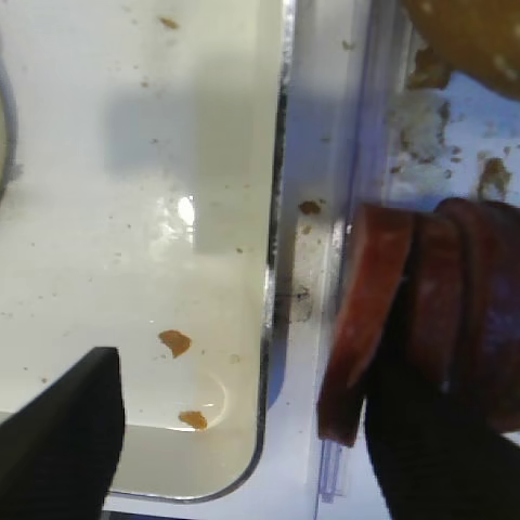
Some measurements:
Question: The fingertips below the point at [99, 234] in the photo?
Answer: Yes

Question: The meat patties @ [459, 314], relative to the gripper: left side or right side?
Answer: Right

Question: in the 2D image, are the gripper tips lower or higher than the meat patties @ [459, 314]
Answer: Lower

